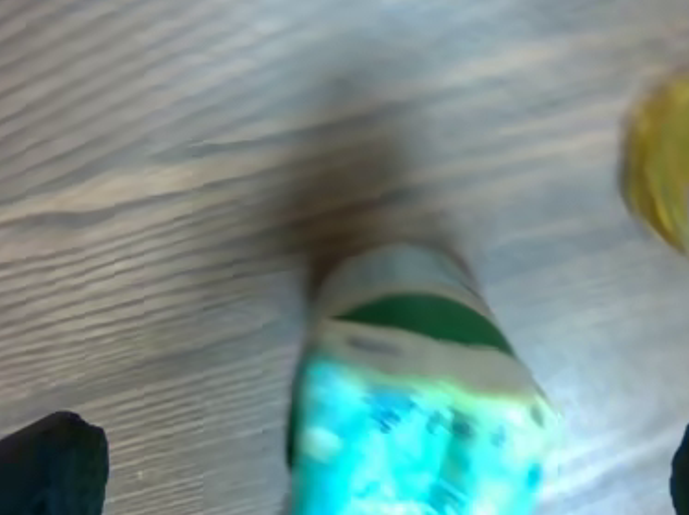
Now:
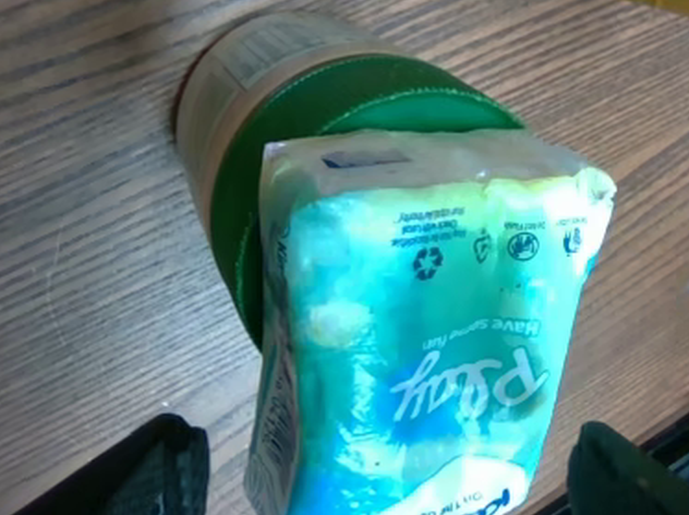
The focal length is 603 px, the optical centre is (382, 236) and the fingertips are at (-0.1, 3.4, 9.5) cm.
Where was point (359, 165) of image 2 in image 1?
[368, 348]
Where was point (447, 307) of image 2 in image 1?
[400, 457]
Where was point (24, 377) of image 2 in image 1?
[178, 479]
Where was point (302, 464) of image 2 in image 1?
out of view
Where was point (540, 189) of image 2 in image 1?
[483, 395]
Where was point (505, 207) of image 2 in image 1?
[452, 400]
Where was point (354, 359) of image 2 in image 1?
[329, 474]
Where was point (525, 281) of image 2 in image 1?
[460, 456]
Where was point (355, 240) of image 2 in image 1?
[340, 392]
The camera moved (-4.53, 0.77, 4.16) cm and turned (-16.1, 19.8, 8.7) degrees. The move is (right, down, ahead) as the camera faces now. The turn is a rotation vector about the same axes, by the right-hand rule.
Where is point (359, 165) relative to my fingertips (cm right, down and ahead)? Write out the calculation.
In image 1: (368, 348)
Lens distortion: small
With the camera's turn undone = (368, 348) rotated by (16.1, -19.8, -8.7) degrees = (155, 195)
Parallax in x = 155 − 359 = -204 px
Pixels from centre = 155 − 382 = -227 px
Depth = (focal length × move right − pixels from centre × move ahead) / parallax = (603 × (-4.53) − (-227) × 4.16) / (-204) = (-2731.59 − (-944.32)) / (-204) = -1787.27 / (-204) = 8.8 cm
Right of the camera = (x − centre x) × depth / focal length = (359 − 382) × 8.8 / 603 = -0.3 cm
Down from the camera = (y − centre y) × depth / focal length = (165 − 236) × 8.8 / 603 = -1.0 cm
Offset = (right, down, depth) − fingertips = (-0.3, -1.0, 8.8) − (-0.1, 3.4, 9.5) = (-0.2, -4.4, -0.7) cm
Would closing now pinch that exact spot? no
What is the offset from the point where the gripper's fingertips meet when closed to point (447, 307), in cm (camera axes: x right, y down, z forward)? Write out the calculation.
In image 1: (400, 457)
Lens distortion: small
With the camera's turn undone = (400, 457) rotated by (16.1, -19.8, -8.7) degrees = (211, 294)
Parallax in x = 211 − 447 = -236 px
Pixels from centre = 211 − 382 = -171 px
Depth = (focal length × move right − pixels from centre × move ahead) / parallax = (603 × (-4.53) − (-171) × 4.16) / (-236) = (-2731.59 − (-711.36)) / (-236) = -2020.23 / (-236) = 8.6 cm
Right of the camera = (x − centre x) × depth / focal length = (447 − 382) × 8.6 / 603 = 0.9 cm
Down from the camera = (y − centre y) × depth / focal length = (307 − 236) × 8.6 / 603 = 1.0 cm
Offset = (right, down, depth) − fingertips = (0.9, 1.0, 8.6) − (-0.1, 3.4, 9.5) = (1.0, -2.4, -0.9) cm
Would closing now pinch that exact spot? no
